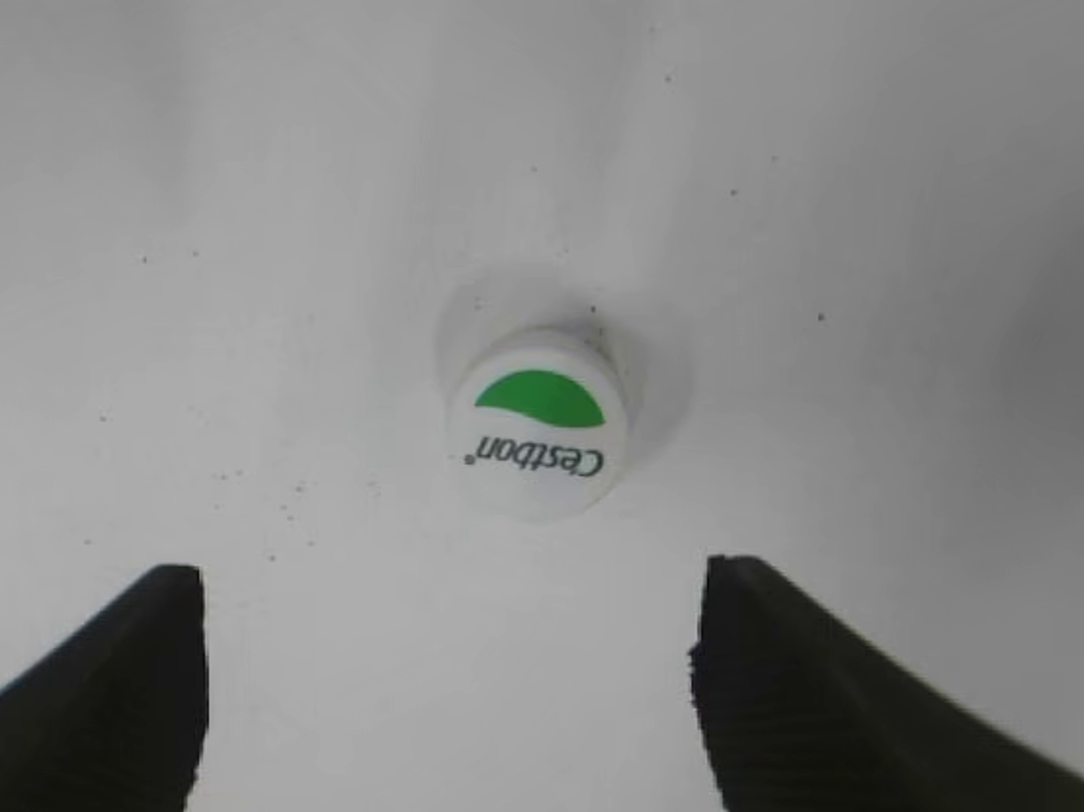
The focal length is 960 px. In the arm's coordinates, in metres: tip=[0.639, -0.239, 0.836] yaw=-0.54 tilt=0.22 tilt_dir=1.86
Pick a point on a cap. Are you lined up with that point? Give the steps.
Cap: pixel (538, 418)
Where the gripper would land: (493, 507)
Offset right in the picture ~ 0.007 m
Offset up in the picture ~ 0.017 m
Picture right, in the arm's axes = (cos(yaw), sin(yaw)) = (cos(-0.54), sin(-0.54)) = (0.858, -0.514)
Picture up, in the arm's axes = (-sin(yaw), cos(yaw)) = (0.514, 0.858)
Move = offset right * picture right + offset up * picture up = 0.007 * (0.858, -0.514) + 0.017 * (0.514, 0.858) = (0.015, 0.011) m
Target = tip + move = (0.639, -0.239) + (0.015, 0.011) = (0.654, -0.228) m
Length of the move = sqrt(0.015**2 + 0.011**2) = 0.019 m
Lined up (within 0.02 m)? 0.019 < 0.02, so yes
